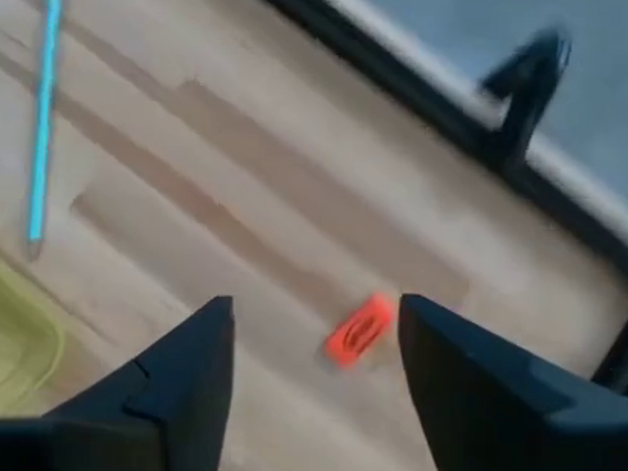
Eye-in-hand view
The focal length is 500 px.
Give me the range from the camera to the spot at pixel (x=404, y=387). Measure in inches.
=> approximately 12.6 inches
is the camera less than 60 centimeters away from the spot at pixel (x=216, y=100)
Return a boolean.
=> true
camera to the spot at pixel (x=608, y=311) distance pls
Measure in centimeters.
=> approximately 34.5 centimeters
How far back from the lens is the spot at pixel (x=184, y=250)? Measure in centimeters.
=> approximately 30.4 centimeters
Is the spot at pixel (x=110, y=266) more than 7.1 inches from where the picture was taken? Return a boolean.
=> true
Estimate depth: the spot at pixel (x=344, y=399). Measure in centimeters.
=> approximately 31.2 centimeters
